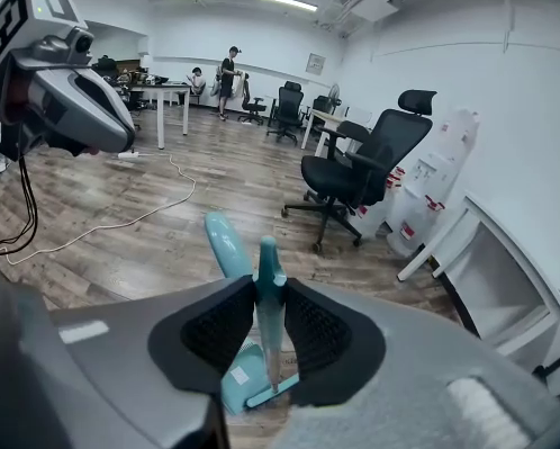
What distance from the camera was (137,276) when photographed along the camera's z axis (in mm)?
684

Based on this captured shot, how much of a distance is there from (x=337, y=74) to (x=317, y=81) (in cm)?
59.5

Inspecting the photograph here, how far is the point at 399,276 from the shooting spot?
3.679 feet

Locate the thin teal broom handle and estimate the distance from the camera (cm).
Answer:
[271,301], 11.2 cm

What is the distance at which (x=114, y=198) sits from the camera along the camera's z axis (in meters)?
0.940

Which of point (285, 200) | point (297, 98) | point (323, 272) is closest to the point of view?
point (323, 272)

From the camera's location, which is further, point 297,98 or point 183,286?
point 297,98

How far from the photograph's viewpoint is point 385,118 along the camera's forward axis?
1023 mm

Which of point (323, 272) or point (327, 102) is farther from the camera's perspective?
point (327, 102)

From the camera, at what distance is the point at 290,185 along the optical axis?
69.17 inches

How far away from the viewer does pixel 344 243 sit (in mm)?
1293

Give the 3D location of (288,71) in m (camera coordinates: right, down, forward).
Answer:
(0.288, -4.012, 3.404)

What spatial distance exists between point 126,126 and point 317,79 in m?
5.274

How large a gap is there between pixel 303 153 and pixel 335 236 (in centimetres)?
187.9

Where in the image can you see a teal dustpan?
[240, 379]

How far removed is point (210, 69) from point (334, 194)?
5.088 m

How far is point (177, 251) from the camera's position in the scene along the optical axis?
86.0 centimetres

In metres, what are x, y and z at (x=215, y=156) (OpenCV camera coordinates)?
(-0.772, -0.792, 1.820)

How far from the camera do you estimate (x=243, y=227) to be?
1141mm
